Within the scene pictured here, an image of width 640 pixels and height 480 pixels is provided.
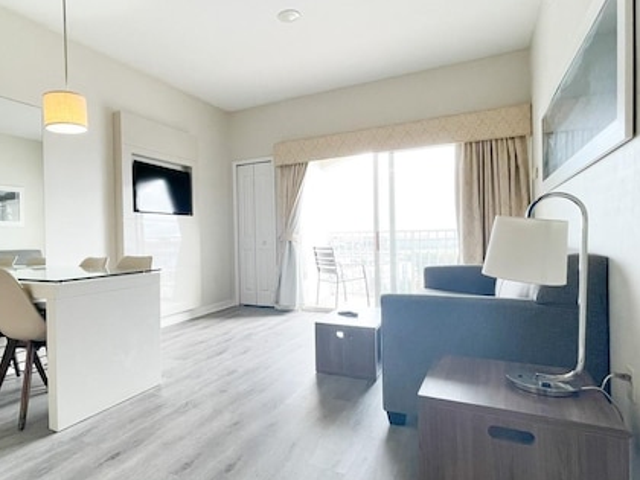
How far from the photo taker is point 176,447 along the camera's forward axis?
1.83 metres

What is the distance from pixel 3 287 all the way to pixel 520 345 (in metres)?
2.55

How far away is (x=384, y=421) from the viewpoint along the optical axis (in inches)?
87.6

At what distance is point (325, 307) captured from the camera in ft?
18.0

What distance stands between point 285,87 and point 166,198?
2.06 metres

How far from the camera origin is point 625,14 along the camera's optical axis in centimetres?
156

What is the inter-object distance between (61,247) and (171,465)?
8.12ft

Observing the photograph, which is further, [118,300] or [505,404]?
[118,300]

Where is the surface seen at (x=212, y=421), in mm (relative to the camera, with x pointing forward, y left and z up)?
(2109, 606, -998)

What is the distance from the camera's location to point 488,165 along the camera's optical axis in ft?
14.9

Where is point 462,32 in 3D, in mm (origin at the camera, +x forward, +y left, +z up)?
(3991, -1272, 1938)

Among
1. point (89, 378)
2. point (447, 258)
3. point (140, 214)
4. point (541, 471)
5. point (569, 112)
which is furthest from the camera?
point (447, 258)

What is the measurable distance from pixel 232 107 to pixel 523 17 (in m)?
3.51

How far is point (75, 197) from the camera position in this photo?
3.40m

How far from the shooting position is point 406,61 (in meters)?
4.55

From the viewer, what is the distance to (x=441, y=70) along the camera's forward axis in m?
4.79

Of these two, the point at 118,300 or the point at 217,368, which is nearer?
the point at 118,300

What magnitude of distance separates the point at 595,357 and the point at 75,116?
10.0ft

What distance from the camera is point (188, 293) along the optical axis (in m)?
4.77

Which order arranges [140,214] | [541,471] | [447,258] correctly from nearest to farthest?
[541,471], [140,214], [447,258]

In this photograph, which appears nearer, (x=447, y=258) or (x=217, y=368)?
(x=217, y=368)

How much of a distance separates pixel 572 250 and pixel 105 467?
2571mm

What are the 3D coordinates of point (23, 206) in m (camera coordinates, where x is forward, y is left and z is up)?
(2.91, 2.46, 0.28)
